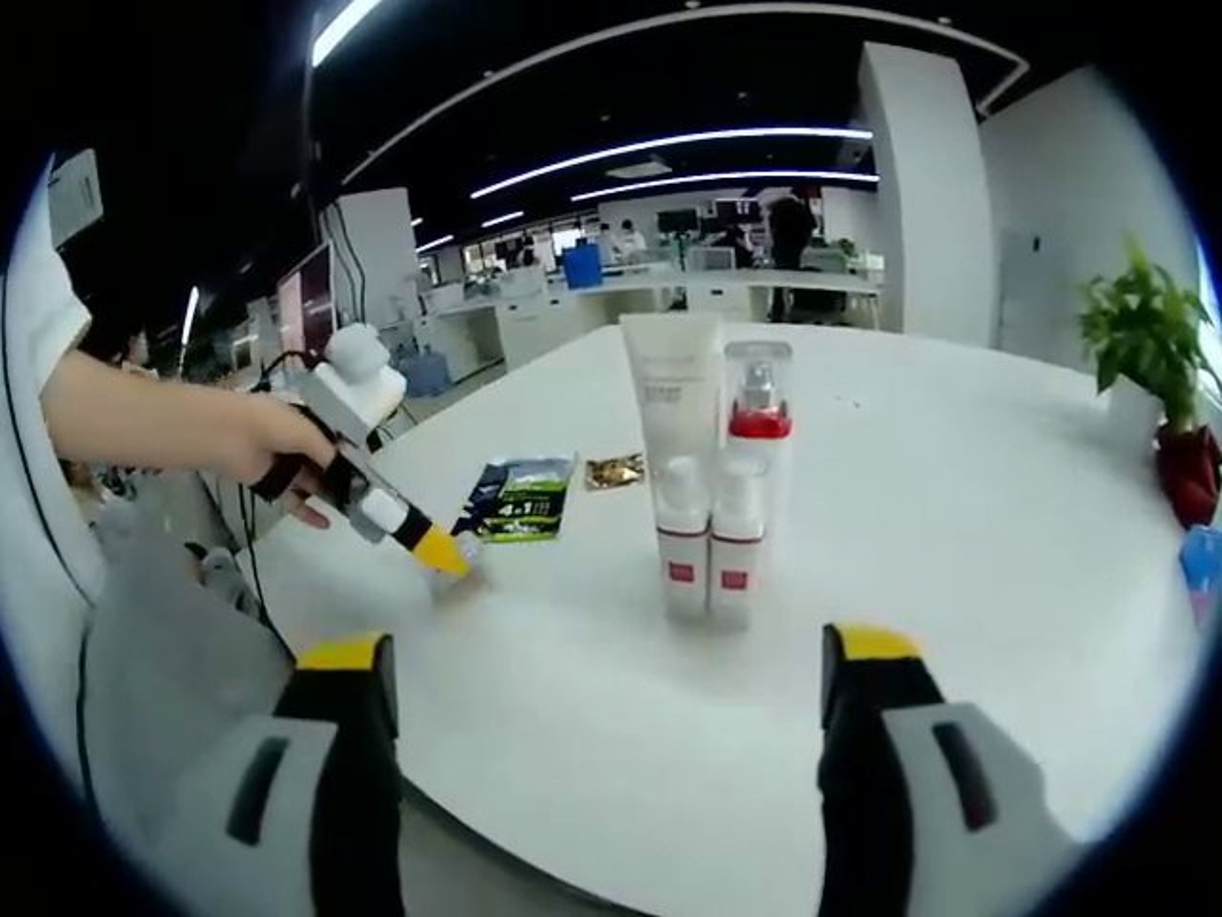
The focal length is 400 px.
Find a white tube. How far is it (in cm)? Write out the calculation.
Pixel: (673, 348)
Edge pixels: (638, 396), (718, 392)
Size in pixels = √((718 − 638)² + (396 − 392)²) = 80 px
True size ≈ 4.7 cm
Distance from the camera = focal length × true size ÷ size in pixels = 400 × 4.7 ÷ 80 = 23.5 cm
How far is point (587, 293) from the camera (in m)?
2.658
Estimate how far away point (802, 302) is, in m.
2.634
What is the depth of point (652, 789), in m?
0.149
